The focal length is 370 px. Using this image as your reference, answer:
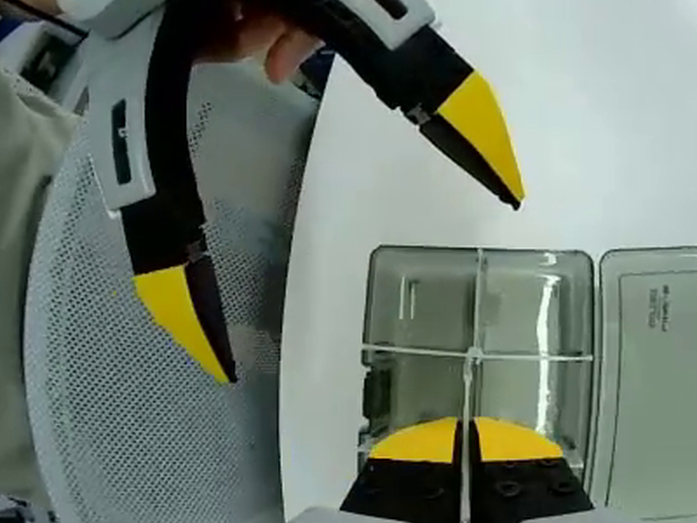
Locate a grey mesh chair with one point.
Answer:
(128, 424)

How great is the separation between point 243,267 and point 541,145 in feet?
0.780

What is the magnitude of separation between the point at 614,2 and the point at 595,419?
36.8 centimetres

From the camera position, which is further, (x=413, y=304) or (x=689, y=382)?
(x=413, y=304)

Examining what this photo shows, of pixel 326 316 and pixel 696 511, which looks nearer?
pixel 696 511

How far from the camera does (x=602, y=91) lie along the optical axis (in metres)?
0.208

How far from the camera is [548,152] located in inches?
8.46

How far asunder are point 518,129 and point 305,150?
6.83 inches

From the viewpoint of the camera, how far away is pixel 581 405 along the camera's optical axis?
150 millimetres

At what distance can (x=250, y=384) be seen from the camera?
0.272 metres

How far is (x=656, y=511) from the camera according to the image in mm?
107

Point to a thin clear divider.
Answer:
[469,386]

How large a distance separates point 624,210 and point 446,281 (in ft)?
0.423

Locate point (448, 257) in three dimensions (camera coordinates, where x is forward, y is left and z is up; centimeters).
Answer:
(19.2, -5.4, 0.2)

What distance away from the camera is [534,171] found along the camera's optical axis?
216 millimetres

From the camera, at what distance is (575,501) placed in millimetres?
52

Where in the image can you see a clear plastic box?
[476,328]

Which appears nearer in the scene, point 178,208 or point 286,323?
point 178,208

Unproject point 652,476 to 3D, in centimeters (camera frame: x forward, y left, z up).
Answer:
(11.5, -14.4, -11.6)

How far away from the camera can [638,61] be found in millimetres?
199
